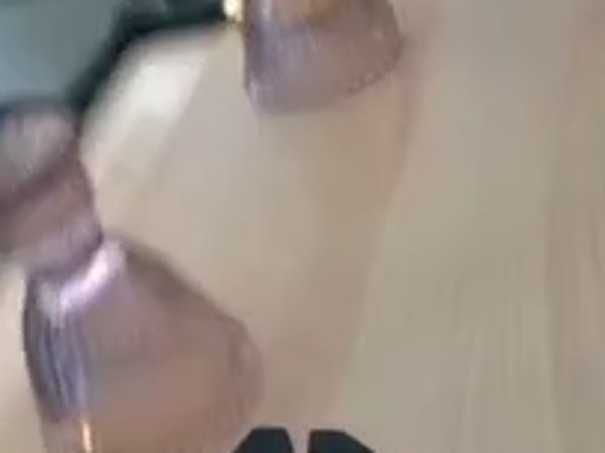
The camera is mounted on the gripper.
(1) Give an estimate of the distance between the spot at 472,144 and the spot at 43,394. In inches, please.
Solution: 7 inches
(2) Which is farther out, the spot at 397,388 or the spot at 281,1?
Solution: The spot at 281,1
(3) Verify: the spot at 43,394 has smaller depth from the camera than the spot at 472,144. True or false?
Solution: True
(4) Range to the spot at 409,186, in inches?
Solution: 13 inches
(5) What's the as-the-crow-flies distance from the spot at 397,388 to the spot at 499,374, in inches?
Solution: 1 inch
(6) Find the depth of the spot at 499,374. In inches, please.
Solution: 10 inches
